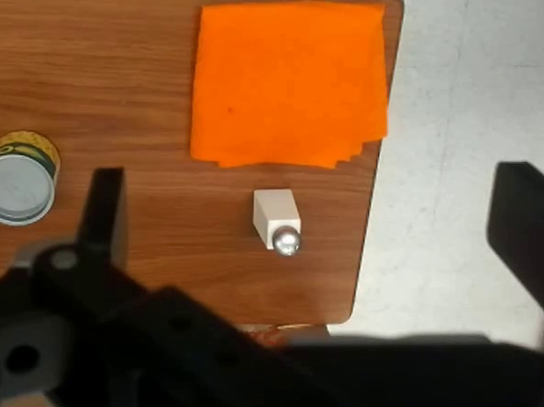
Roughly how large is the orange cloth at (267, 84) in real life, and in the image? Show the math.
Physical size ≈ 17.5 cm
Edge pixels: (194, 83), (385, 86)
Apparent size = sqrt((385 - 194)^2 + (86 - 83)^2) = 191 px
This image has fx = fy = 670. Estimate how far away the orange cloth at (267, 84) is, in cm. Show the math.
Distance from the camera = focal length * physical size / apparent size = 670 * 17.5 / 191 = 61.4 cm
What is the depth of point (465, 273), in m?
1.608
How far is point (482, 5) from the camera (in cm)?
137.6
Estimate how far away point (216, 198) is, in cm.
64.5
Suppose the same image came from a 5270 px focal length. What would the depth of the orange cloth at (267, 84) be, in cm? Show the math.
Distance from the camera = focal length * physical size / apparent size = 5270 * 17.5 / 191 = 482.9 cm
